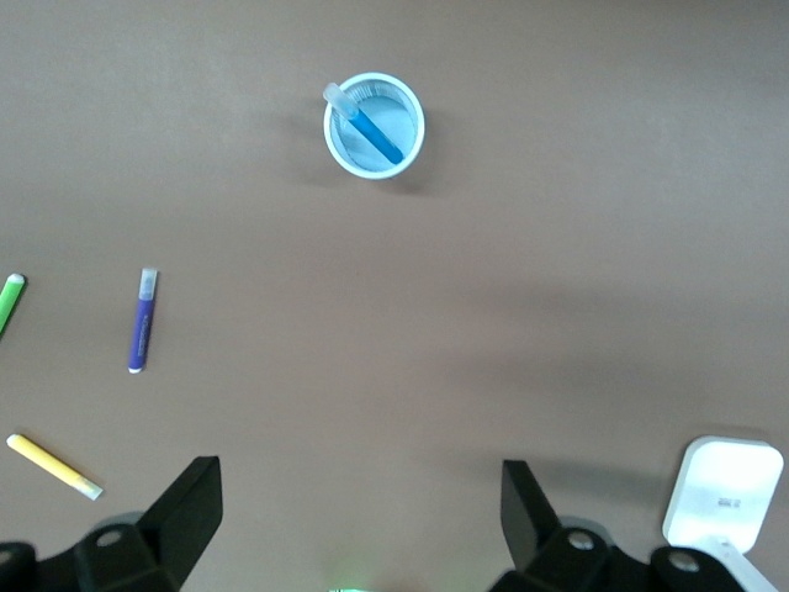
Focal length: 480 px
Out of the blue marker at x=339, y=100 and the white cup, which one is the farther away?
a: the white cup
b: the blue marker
a
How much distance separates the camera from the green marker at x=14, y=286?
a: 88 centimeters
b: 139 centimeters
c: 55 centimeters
c
